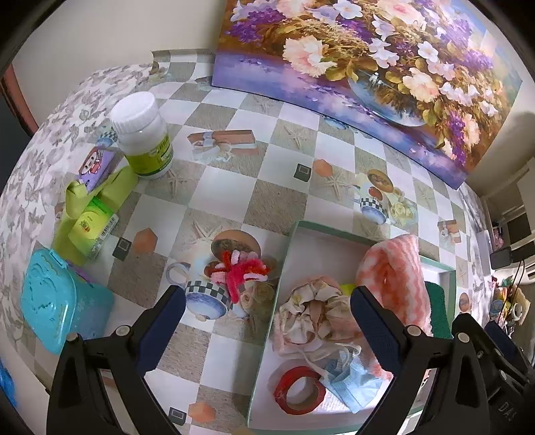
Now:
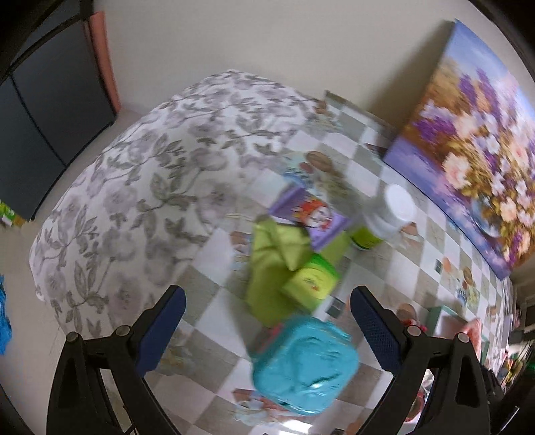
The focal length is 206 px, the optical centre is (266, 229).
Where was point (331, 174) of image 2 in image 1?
hidden
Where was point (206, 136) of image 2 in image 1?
[58, 138]
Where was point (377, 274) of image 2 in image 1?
[175, 200]
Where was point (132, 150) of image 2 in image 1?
[20, 171]
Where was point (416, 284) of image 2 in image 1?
[252, 201]
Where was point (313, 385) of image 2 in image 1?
[39, 312]
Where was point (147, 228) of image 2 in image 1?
[21, 223]
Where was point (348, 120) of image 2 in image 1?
[178, 66]
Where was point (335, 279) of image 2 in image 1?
[107, 215]
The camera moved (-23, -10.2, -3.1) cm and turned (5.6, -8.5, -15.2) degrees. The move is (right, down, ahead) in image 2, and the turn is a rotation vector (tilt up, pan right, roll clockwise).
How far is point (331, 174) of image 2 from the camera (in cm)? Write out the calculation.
In image 1: hidden, so can't triangulate
Depth by eye ≈ 33.0 cm
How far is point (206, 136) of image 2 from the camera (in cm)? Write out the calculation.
In image 1: (58, 138)
Lens distortion: too large to triangulate
Depth by eye ≈ 33.2 cm
